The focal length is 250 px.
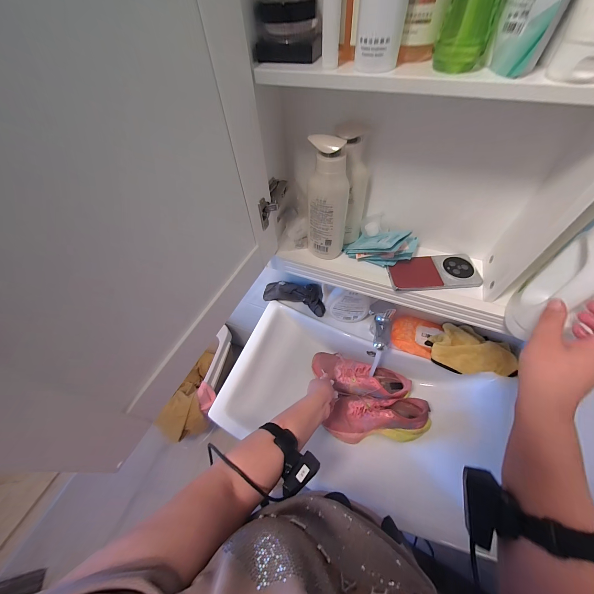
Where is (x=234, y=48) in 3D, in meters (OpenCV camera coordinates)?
(-0.070, -0.281, 0.288)

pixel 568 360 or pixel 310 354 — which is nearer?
pixel 568 360

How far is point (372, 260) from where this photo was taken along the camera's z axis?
52.1 cm

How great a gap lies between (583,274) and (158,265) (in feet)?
1.71

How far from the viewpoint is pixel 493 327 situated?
1.533ft

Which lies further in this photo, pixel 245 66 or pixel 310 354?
pixel 310 354

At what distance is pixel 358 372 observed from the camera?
764 mm

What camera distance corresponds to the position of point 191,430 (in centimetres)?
120.7

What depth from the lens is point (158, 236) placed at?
0.30 meters

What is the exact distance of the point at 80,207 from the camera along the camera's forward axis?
0.620ft

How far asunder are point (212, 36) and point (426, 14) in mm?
224

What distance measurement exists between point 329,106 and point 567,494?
0.56 meters

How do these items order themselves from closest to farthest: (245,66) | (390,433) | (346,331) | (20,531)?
(245,66) < (390,433) < (346,331) < (20,531)

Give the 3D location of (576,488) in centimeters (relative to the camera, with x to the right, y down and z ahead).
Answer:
(27.7, 19.0, 25.3)

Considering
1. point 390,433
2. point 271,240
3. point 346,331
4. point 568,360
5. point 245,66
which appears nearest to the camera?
point 568,360

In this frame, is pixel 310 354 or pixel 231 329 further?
pixel 231 329

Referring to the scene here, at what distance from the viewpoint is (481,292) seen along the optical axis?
1.567ft

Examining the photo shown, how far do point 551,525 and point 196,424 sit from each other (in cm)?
125.0

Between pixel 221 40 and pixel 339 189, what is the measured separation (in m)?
0.24

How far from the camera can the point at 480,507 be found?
28.2 centimetres

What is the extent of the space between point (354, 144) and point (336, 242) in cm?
16.9

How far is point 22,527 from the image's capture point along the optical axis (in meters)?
1.37

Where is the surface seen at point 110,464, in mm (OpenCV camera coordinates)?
(-238, 214, 325)
